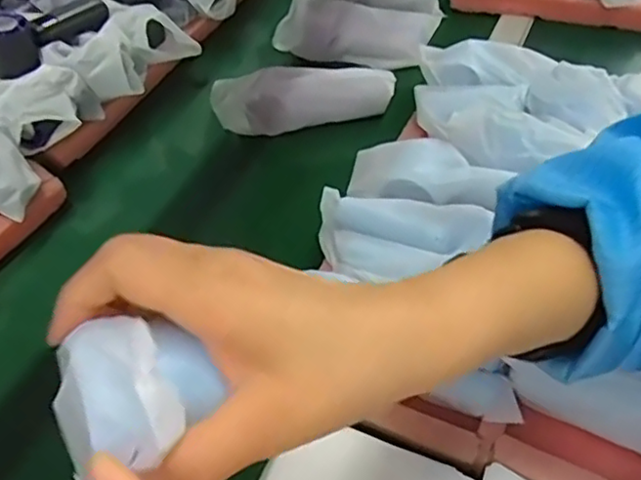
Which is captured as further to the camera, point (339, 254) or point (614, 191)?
point (339, 254)

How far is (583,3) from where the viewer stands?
0.752 m

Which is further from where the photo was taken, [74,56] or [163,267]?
[74,56]

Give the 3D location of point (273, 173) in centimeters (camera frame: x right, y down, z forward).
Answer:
(-5.6, -8.0, 73.5)

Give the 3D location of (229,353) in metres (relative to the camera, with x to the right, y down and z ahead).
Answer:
(-0.031, 0.039, 0.212)

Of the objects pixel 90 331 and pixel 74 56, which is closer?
pixel 90 331

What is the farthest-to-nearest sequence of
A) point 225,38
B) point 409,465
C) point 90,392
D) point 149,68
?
1. point 225,38
2. point 149,68
3. point 409,465
4. point 90,392

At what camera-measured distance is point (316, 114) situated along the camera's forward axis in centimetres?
68.5

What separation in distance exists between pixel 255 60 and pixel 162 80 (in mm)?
158

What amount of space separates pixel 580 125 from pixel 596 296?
0.324 metres

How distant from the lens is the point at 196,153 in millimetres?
839

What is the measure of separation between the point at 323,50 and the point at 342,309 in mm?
591

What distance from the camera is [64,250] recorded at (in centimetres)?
73.6

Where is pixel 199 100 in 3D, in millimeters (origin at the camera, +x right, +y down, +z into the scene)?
(-160, -186, 818)

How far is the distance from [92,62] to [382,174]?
1.205 ft

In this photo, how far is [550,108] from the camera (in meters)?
0.548

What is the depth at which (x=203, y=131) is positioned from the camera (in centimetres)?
83.7

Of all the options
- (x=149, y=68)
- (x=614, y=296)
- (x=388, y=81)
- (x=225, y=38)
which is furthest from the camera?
(x=225, y=38)

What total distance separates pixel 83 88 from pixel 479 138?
43.5 centimetres

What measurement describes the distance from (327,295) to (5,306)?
0.585 m

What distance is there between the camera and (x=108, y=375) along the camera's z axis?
20.2 cm

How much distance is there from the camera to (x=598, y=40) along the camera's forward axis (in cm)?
77.9

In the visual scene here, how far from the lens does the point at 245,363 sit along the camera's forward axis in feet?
0.694
